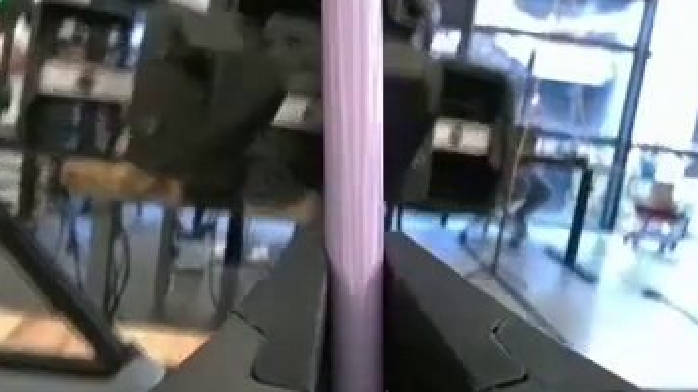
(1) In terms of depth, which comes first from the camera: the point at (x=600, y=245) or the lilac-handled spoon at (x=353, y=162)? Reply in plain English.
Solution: Between the lilac-handled spoon at (x=353, y=162) and the point at (x=600, y=245), the nearer to the camera turns out to be the lilac-handled spoon at (x=353, y=162).
